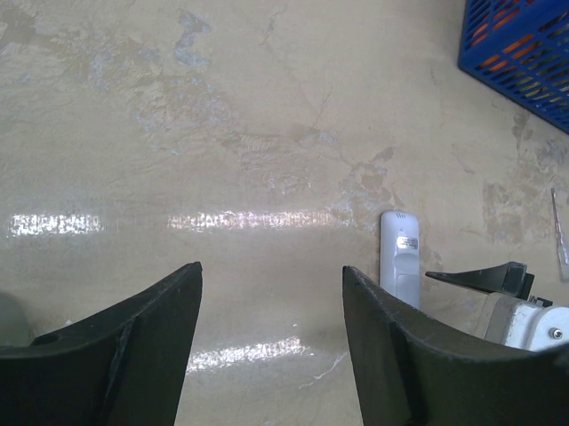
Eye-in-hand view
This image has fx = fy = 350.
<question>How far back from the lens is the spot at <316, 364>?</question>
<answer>Close to 0.33 m.</answer>
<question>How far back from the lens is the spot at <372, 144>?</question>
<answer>Close to 0.39 m.</answer>
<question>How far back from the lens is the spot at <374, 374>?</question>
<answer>Close to 0.09 m.</answer>
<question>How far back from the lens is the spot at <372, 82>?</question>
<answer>Close to 0.41 m.</answer>
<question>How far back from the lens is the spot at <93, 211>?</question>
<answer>Close to 0.28 m.</answer>
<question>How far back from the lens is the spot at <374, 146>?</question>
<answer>Close to 0.39 m.</answer>
